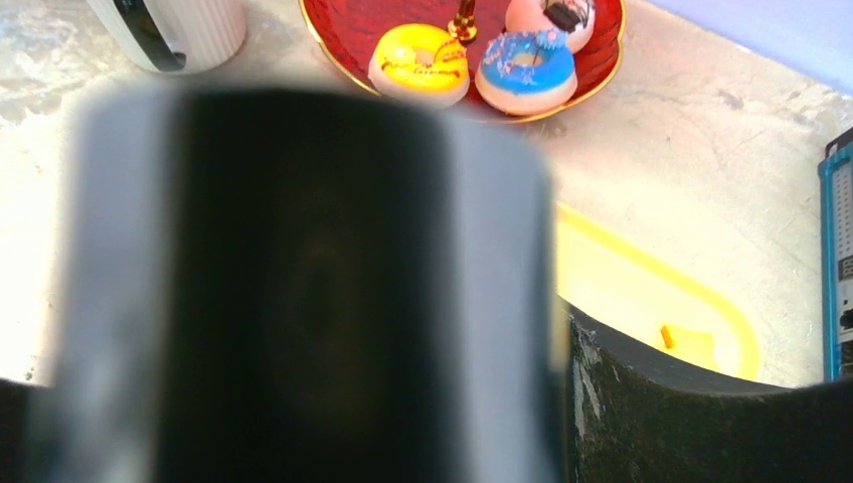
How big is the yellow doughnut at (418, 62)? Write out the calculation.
Actual size ~ 6.3 cm
Opposite edges: (374, 54), (468, 70)
Apparent size = sqrt((468 - 374)**2 + (70 - 54)**2) = 95 px
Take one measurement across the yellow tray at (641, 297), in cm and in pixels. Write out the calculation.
Actual size ~ 13.3 cm
Opposite edges: (556, 248), (760, 365)
Apparent size = sqrt((760 - 556)**2 + (365 - 248)**2) = 235 px
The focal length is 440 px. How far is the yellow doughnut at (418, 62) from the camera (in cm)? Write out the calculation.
Depth = focal length * actual size / apparent size = 440 * 6.3 / 95 = 29.2 cm
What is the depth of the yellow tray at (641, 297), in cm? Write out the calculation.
Depth = focal length * actual size / apparent size = 440 * 13.3 / 235 = 24.9 cm
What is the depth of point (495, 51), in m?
0.297
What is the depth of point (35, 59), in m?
0.300
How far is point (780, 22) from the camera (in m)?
0.382
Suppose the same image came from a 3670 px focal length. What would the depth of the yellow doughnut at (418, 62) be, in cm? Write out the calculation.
Depth = focal length * actual size / apparent size = 3670 * 6.3 / 95 = 243.4 cm
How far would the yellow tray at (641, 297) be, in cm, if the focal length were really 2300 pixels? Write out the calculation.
Depth = focal length * actual size / apparent size = 2300 * 13.3 / 235 = 130.2 cm
